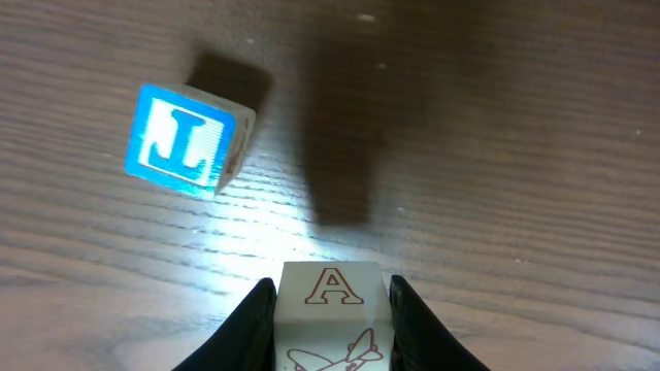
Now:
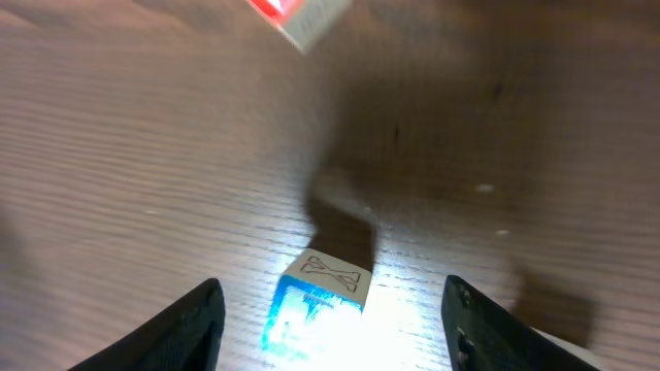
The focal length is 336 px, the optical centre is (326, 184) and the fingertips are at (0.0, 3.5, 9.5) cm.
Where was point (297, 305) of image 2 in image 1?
[165, 119]
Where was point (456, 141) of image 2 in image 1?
out of view
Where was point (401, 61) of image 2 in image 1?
out of view
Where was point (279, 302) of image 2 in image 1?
[147, 114]
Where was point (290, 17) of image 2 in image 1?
out of view
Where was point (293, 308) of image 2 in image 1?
[161, 123]
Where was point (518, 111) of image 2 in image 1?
out of view
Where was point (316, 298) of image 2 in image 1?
[185, 111]
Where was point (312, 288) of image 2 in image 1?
[180, 98]
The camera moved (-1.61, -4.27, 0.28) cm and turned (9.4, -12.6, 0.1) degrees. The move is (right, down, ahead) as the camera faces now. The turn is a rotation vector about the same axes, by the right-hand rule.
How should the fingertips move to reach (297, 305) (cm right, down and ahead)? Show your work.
Match in image 1: (165, 119)
Lens distortion: small
Corrected for the turn = (165, 119) rotated by (-9.4, 12.6, -0.1) degrees = (250, 178)
Disparity in y = 178 − 305 = -127 px
Pixels from centre = 178 − 184 = -6 px
Depth = (focal length × move down − pixels from centre × move ahead) ÷ disparity = (336 × (-4.27) − (-6) × 0.28) ÷ (-127) = (-1434.72 − (-1.68)) ÷ (-127) = -1433.04 ÷ (-127) = 11.3 cm
Right of the camera = (x − centre x) × depth ÷ focal length = (297 − 326) × 11.3 ÷ 336 = -1.0 cm
Down from the camera = (y − centre y) × depth ÷ focal length = (305 − 184) × 11.3 ÷ 336 = 4.1 cm
From the fingertips = (right, down, depth) − fingertips = (-1.0, 4.1, 11.3) − (0.0, 3.5, 9.5) = (-1.0, 0.6, 1.8) cm
Between the fingers? maybe
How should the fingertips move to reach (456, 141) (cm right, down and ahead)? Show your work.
Match in image 1: out of view, so can't triangulate
Estimated depth ≈ 12.4 cm
Right of the camera = (x − centre x) × depth ÷ focal length = (456 − 326) × 12.4 ÷ 336 = 4.8 cm
Down from the camera = (y − centre y) × depth ÷ focal length = (141 − 184) × 12.4 ÷ 336 = -1.6 cm
From the fingertips = (right, down, depth) − fingertips = (4.8, -1.6, 12.4) − (0.0, 3.5, 9.5) = (4.8, -5.1, 2.9) cm
Between the fingers? no
